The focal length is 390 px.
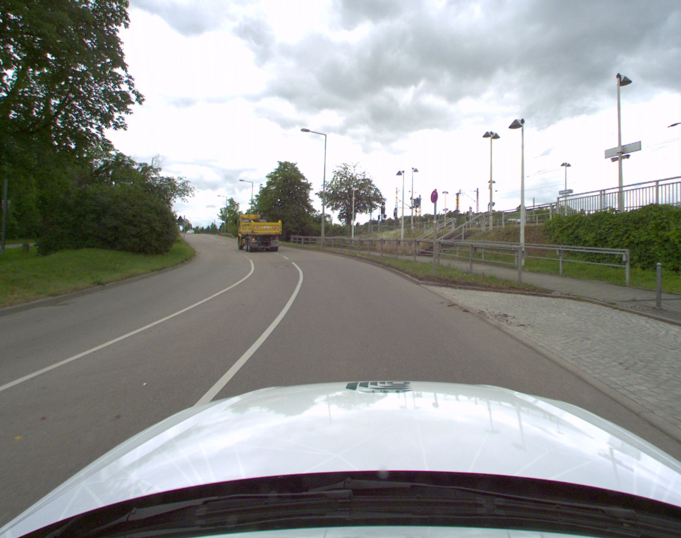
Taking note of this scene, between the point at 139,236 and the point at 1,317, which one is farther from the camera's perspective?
the point at 139,236

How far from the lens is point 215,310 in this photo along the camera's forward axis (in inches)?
353

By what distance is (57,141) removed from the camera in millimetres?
15339

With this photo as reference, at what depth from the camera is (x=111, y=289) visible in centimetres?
1327

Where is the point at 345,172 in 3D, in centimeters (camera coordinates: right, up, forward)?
(76, 1074, 4338)

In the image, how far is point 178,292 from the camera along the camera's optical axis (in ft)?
39.5

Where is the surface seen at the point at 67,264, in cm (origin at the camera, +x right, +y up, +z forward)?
(-965, 21, 1493)

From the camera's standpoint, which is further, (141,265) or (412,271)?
(141,265)

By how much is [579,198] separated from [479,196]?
5249 centimetres

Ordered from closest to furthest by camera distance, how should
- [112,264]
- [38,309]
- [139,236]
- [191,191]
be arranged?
1. [38,309]
2. [112,264]
3. [139,236]
4. [191,191]

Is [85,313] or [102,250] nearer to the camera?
[85,313]

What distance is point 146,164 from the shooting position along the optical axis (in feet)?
174

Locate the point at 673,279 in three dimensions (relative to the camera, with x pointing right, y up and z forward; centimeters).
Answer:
(952, -33, 1049)

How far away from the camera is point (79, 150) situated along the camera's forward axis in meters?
16.6

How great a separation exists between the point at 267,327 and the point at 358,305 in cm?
247

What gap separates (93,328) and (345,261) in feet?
49.2

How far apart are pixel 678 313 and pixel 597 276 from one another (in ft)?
18.6

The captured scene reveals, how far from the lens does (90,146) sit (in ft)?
53.8

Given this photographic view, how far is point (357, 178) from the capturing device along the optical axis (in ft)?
142

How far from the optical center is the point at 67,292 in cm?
1160

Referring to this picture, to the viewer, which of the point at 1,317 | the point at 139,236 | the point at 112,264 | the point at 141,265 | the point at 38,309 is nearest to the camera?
the point at 1,317

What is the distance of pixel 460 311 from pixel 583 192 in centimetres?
1247

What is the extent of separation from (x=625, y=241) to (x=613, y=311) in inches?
343
